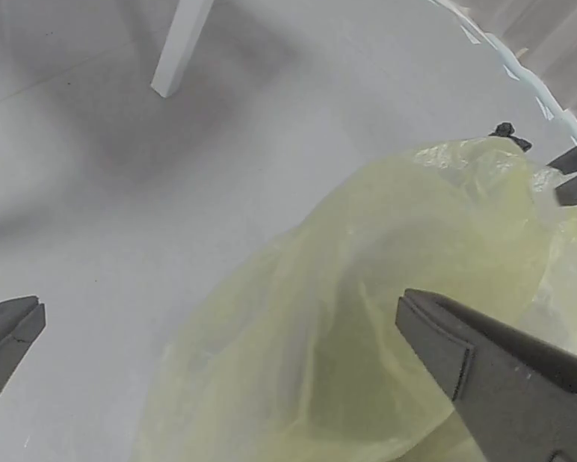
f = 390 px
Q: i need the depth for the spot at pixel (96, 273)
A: Around 33.0 centimetres.
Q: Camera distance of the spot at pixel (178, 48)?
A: That's 37.2 centimetres.
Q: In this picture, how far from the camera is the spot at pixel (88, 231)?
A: I'd say 33.8 centimetres.
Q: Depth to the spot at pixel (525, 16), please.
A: 108.9 centimetres, roughly.
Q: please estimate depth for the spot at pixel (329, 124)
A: Somewhere near 57.1 centimetres.
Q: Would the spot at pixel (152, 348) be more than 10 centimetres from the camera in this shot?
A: yes
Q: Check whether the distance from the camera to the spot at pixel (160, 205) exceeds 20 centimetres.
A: yes
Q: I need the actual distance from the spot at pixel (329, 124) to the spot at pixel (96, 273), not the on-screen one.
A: I'd say 39.2 centimetres.
